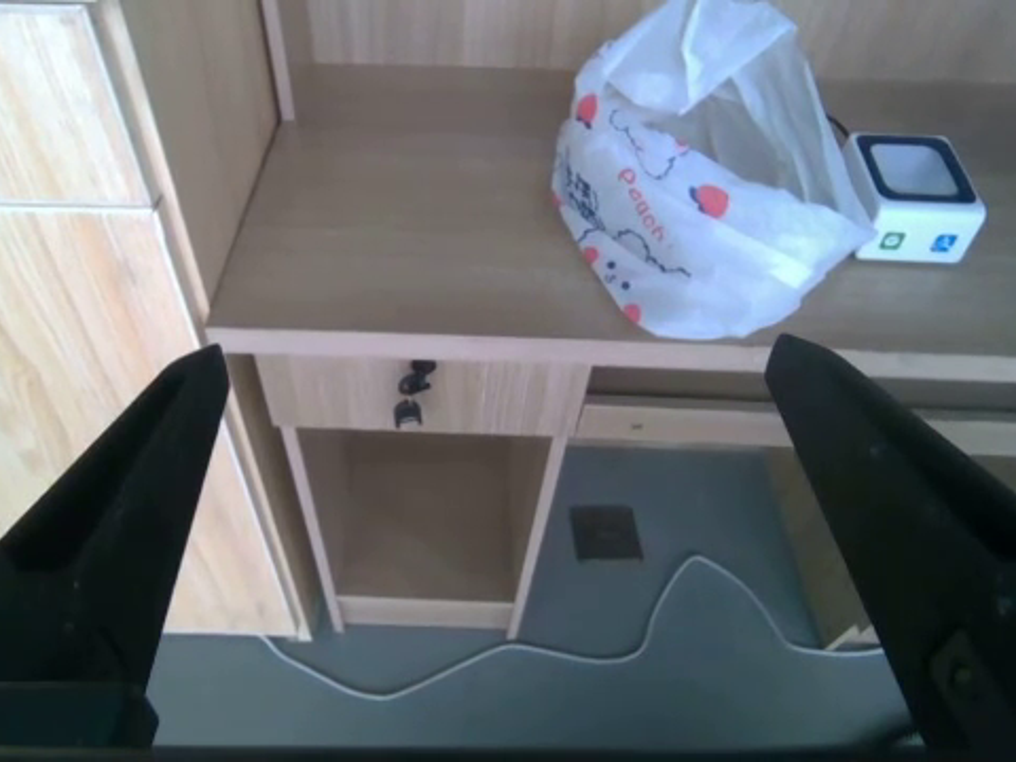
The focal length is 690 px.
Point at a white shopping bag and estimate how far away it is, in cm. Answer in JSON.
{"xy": [705, 197], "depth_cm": 48.4}
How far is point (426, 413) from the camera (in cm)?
60.1
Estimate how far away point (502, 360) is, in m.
0.556
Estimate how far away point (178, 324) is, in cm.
51.7
